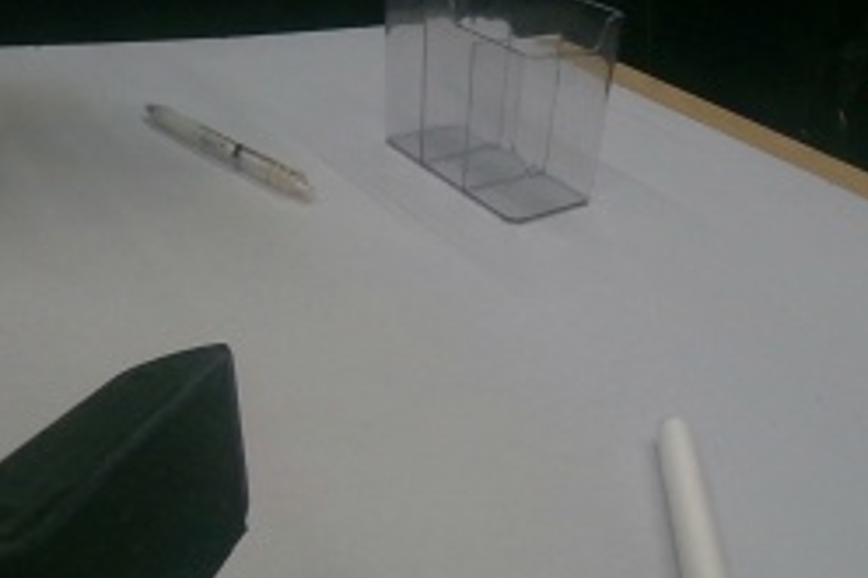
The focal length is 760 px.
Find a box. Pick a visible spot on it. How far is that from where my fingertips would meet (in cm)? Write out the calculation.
Where the fingertips would meet: pixel (570, 369), depth ≈ 11.2 cm
Box: pixel (502, 47), depth ≈ 36.5 cm
Forward = object depth − fingertip depth = 36.5 − 11.2 = 25.3 cm
Right of the fingertips ≈ -1.3 cm
Down from the fingertips ≈ -14.0 cm
Distance = √(forward² + right² + down²) = √(25.3² + (-1.3)² + (-14.0)²) = 28.9 cm
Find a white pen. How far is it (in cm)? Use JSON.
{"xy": [194, 134], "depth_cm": 42.5}
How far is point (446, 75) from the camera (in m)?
0.397
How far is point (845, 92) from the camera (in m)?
2.065
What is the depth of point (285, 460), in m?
0.242
